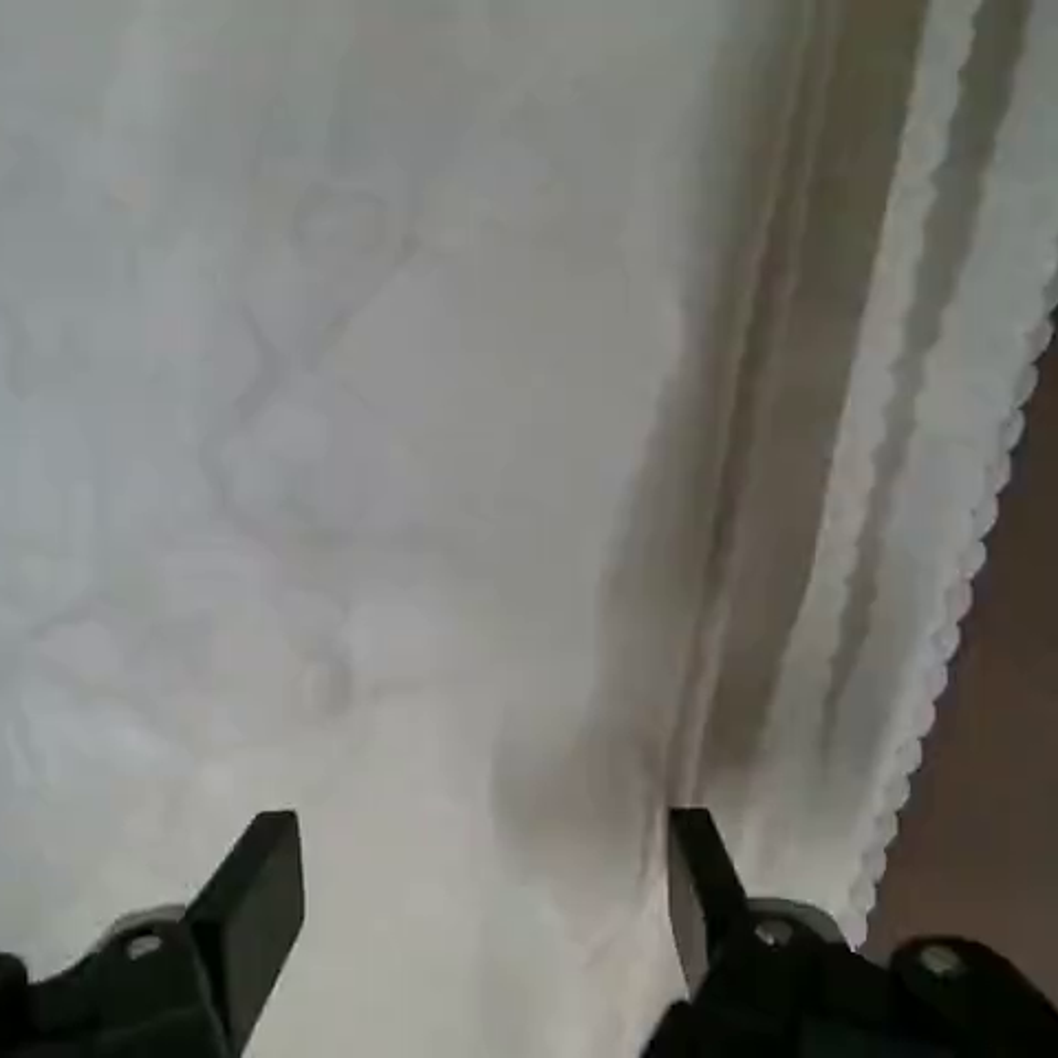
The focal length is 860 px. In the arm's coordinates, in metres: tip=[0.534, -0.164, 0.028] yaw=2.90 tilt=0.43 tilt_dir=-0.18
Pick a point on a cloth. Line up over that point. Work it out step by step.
Cloth: at (441, 428)
Spot straight below the gripper: (541, 783)
Gap right in the image: about -0.021 m
Gap up in the image: about 0.072 m
Image right, in the arm's axes = (cos(yaw), sin(yaw)) = (cos(2.90), sin(2.90)) = (-0.971, 0.239)
Image up, in the arm's axes = (-sin(yaw), cos(yaw)) = (-0.239, -0.971)
Move = gap right * image right + gap up * image up = -0.021 * (-0.971, 0.239) + 0.072 * (-0.239, -0.971) = (0.003, -0.075) m
Target = tip + move = (0.534, -0.164) + (0.003, -0.075) = (0.537, -0.239) m
Distance to move = sqrt(0.003^2 + (-0.075)^2) = 0.075 m
Lined up to begin with (within 0.02 m)? 0.075 >= 0.02, so no
